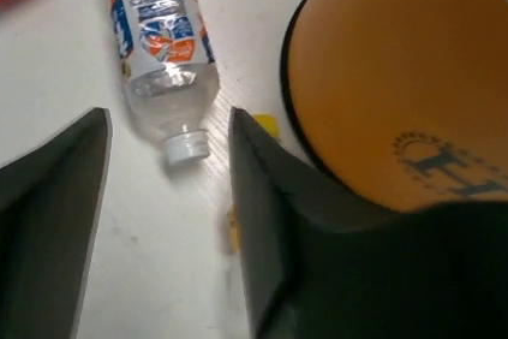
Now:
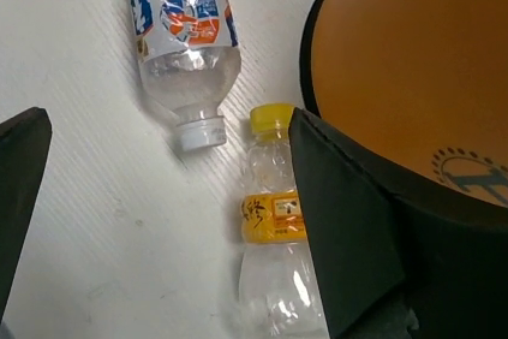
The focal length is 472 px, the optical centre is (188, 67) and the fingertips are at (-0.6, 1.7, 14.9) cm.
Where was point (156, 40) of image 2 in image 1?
[137, 61]
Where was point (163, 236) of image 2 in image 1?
[157, 251]
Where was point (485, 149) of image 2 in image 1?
[433, 130]
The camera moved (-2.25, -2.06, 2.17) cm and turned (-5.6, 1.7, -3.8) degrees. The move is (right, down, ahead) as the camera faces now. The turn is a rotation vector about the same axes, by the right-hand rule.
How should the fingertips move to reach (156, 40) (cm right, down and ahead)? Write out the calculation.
Match in image 1: (137, 61)
Lens distortion: small
With the camera's turn undone = (137, 61) rotated by (5.6, -1.7, 3.8) degrees = (124, 11)
Parallax in x = 124 - 156 = -32 px
Pixels from centre = 124 - 188 = -64 px
Depth = (focal length * move right - pixels from centre * move ahead) / parallax = (472 * (-2.25) - (-64) * 2.17) / (-32) = (-1062 - (-138.88)) / (-32) = -923.12 / (-32) = 28.8 cm
Right of the camera = (x - centre x) * depth / focal length = (156 - 188) * 28.8 / 472 = -2.0 cm
Down from the camera = (y - centre y) * depth / focal length = (40 - 67) * 28.8 / 472 = -1.6 cm
From the fingertips = (right, down, depth) - fingertips = (-2.0, -1.6, 28.8) - (-0.6, 1.7, 14.9) = (-1.4, -3.3, 13.9) cm
Between the fingers? no
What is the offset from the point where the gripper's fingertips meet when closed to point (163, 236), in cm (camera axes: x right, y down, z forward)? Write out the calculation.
Match in image 1: (157, 251)
Lens distortion: small
With the camera's turn undone = (157, 251) rotated by (5.6, -1.7, 3.8) degrees = (134, 197)
Parallax in y = 197 - 236 = -39 px
Pixels from centre = 197 - 67 = 130 px
Depth = (focal length * move down - pixels from centre * move ahead) / parallax = (472 * (-2.06) - 130 * 2.17) / (-39) = (-972.32 - 282.1) / (-39) = -1254.42 / (-39) = 32.2 cm
Right of the camera = (x - centre x) * depth / focal length = (163 - 188) * 32.2 / 472 = -1.7 cm
Down from the camera = (y - centre y) * depth / focal length = (236 - 67) * 32.2 / 472 = 11.5 cm
From the fingertips = (right, down, depth) - fingertips = (-1.7, 11.5, 32.2) - (-0.6, 1.7, 14.9) = (-1.1, 9.8, 17.3) cm
Between the fingers? no
